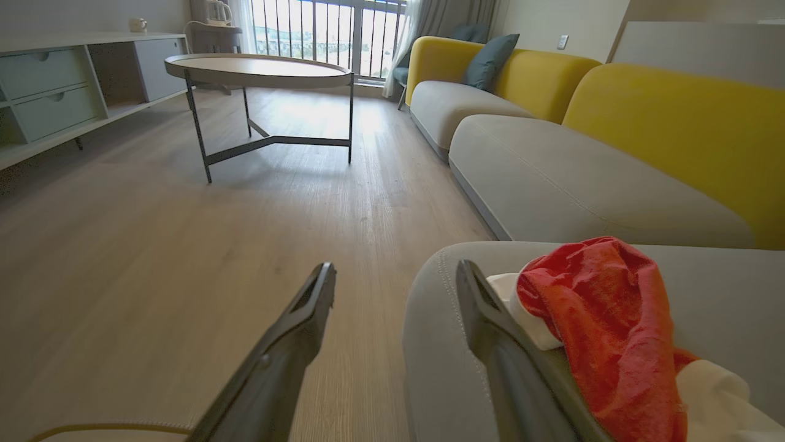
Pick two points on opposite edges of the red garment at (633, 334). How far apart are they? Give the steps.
Physical size: about 10.2 cm
Opposite edges: (572, 374), (668, 312)
Size in pixels = sqrt((668 - 572)^2 + (374 - 312)^2) = 114 px
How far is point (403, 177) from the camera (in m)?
1.647
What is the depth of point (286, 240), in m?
1.064
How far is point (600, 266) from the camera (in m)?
0.320
